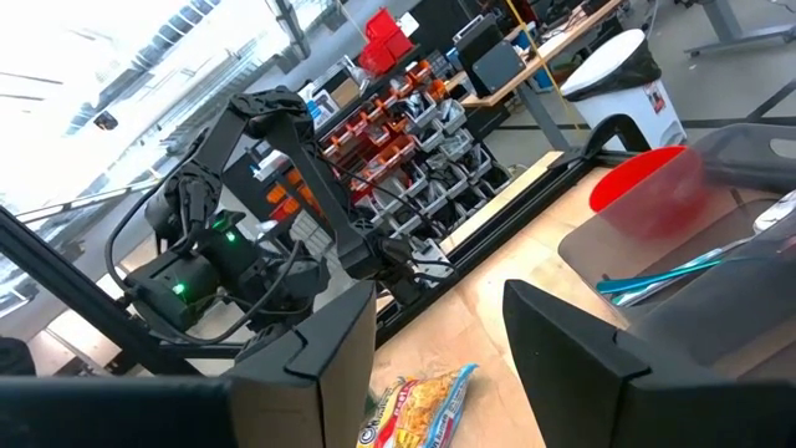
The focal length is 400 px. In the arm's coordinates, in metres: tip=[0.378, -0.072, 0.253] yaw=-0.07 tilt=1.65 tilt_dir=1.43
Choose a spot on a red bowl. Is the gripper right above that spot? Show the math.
Red bowl: pixel (647, 181)
Going straight down, the gripper lands: below the picture
Gap right in the picture ≈ 0.173 m
Gap up in the picture ≈ 0.287 m
Picture right, in the arm's axes = (cos(yaw), sin(yaw)) = (cos(-0.07), sin(-0.07)) = (0.998, -0.070)
Picture up, in the arm's axes = (-sin(yaw), cos(yaw)) = (0.070, 0.998)
Move = gap right · picture right + gap up · picture up = 0.173 · (0.998, -0.070) + 0.287 · (0.070, 0.998) = (0.193, 0.274) m
New position = tip + move = (0.378, -0.072) + (0.193, 0.274) = (0.571, 0.202) m
Length of the move = √(0.193² + 0.274²) = 0.335 m
Lined up (within 0.02 m)? 0.335 ≥ 0.02, so no
